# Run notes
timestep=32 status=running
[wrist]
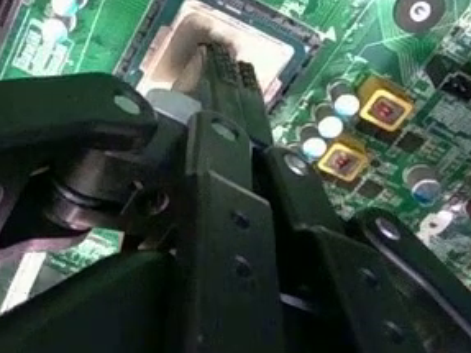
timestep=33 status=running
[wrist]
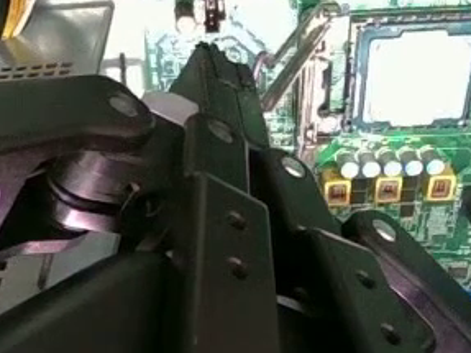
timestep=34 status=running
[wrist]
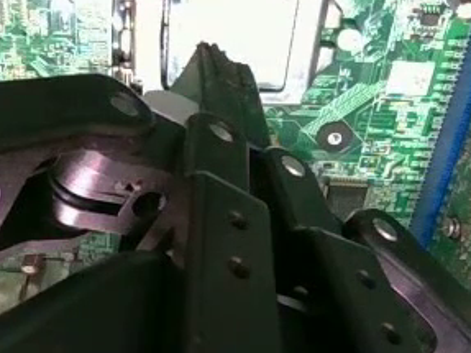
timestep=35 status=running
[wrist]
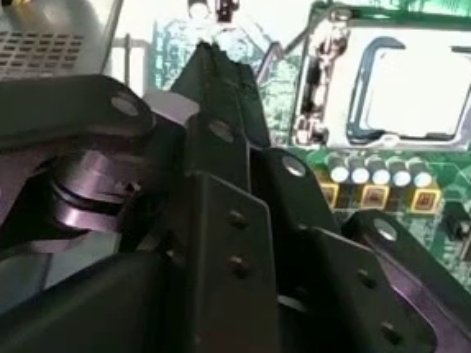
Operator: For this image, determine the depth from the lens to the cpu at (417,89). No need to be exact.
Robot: 9 in
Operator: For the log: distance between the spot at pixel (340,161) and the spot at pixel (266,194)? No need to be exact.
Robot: 5 in
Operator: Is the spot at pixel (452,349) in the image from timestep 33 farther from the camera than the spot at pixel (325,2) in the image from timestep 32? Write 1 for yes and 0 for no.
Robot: 0
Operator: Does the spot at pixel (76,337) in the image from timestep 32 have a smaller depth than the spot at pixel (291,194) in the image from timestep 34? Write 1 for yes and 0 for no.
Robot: 1
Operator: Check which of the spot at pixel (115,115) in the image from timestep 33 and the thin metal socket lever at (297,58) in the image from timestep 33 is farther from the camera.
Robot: the thin metal socket lever at (297,58) in the image from timestep 33
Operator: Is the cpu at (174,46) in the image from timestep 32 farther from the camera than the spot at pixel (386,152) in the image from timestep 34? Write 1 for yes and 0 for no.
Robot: 0
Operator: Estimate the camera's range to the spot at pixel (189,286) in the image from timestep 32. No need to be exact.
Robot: 3 in
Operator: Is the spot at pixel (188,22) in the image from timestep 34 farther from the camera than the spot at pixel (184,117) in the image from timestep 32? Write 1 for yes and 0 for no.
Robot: 1
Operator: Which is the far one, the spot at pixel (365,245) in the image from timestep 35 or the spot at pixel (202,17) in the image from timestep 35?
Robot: the spot at pixel (202,17) in the image from timestep 35
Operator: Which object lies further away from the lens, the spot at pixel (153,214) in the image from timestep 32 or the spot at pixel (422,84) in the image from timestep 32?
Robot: the spot at pixel (422,84) in the image from timestep 32
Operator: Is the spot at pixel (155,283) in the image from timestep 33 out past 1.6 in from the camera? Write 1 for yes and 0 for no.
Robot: 1
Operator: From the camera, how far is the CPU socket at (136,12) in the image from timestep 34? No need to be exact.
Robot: 7 in
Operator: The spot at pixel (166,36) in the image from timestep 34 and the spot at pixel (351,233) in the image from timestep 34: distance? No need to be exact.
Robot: 4 in
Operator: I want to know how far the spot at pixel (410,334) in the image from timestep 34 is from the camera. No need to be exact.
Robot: 4 in
